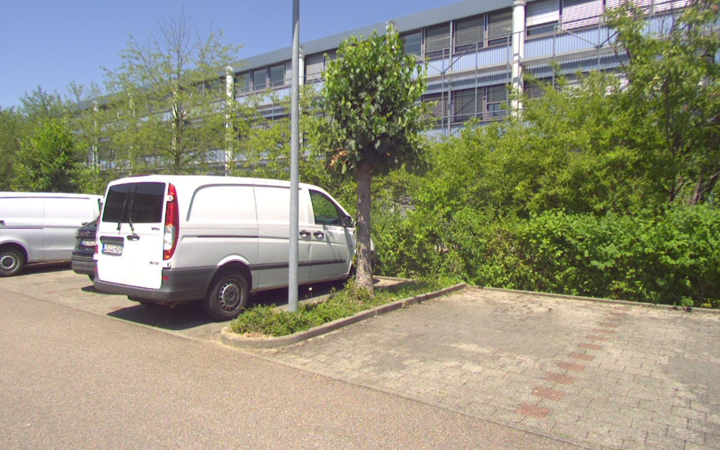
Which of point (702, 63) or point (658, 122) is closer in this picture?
point (702, 63)

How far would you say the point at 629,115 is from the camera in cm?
837

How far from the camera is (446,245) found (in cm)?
978

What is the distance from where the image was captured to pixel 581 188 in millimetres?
8505

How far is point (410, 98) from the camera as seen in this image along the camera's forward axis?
7031 mm

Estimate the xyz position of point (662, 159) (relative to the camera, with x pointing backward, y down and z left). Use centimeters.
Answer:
(-850, -110, -517)

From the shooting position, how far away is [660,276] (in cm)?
749

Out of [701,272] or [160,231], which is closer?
[160,231]

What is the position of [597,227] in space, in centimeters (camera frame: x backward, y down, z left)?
(-785, 2, -375)

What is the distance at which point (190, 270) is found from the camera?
5679mm

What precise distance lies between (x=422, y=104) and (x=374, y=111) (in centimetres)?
67

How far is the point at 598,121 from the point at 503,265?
2.95 meters

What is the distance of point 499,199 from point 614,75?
2976 millimetres

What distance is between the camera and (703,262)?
6.93m

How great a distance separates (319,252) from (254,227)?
152 cm

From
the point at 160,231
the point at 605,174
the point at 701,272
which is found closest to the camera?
the point at 160,231

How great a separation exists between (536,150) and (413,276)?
3.30m

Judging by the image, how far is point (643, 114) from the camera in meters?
9.07

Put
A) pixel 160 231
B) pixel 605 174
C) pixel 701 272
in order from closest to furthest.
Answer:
pixel 160 231, pixel 701 272, pixel 605 174

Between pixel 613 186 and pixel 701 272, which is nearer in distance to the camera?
pixel 701 272

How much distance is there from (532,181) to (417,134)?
3.66m

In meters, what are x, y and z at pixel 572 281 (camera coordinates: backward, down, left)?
(-8.30, 0.90, -3.55)

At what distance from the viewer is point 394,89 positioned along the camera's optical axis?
6.55 metres
